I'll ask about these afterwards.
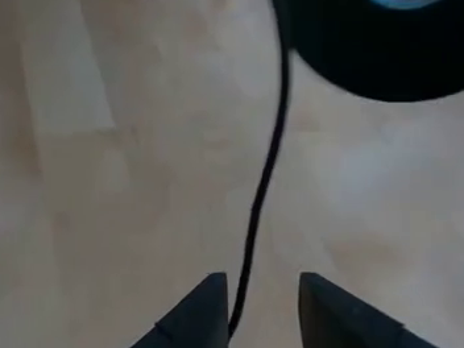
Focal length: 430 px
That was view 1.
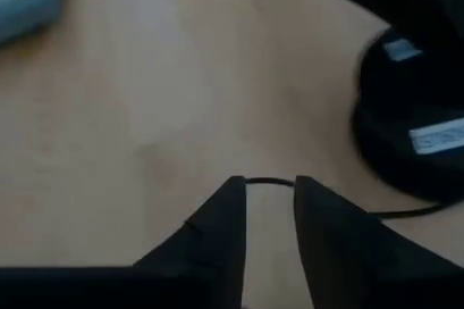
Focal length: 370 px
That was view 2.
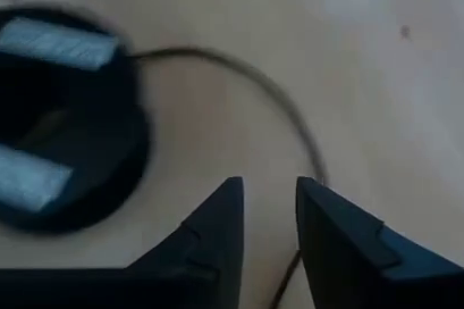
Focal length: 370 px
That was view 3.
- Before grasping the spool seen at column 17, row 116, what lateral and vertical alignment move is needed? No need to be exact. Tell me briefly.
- Shift 7 cm left and 2 cm up.
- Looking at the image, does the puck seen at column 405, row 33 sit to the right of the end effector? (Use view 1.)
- yes
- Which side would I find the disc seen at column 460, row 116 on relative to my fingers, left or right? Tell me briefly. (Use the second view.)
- Easy: right.
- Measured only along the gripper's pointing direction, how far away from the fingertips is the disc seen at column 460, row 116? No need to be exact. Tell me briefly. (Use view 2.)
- It's 3 cm.
